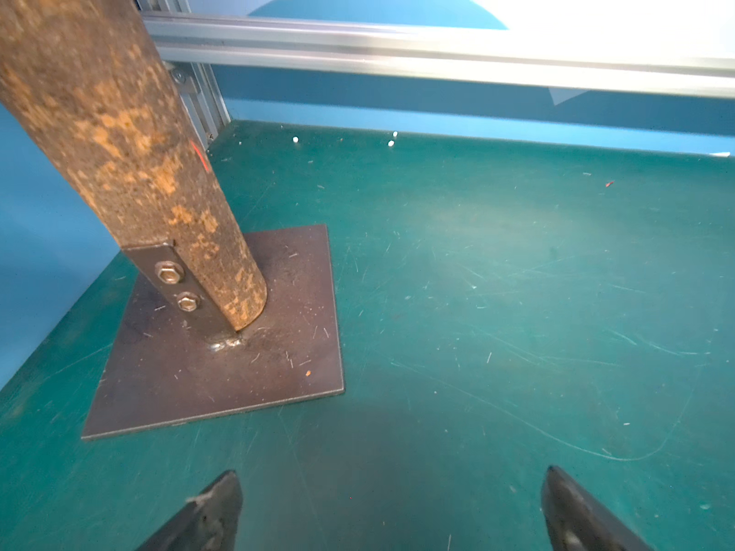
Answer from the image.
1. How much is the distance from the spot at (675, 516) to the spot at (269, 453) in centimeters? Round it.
20
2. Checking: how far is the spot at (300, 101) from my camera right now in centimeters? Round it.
37
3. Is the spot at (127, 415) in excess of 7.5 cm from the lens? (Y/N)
Y
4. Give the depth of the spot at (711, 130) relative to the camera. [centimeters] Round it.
30
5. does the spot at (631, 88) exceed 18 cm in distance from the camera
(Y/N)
Y
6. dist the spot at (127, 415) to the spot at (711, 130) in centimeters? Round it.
55
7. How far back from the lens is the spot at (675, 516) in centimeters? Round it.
13
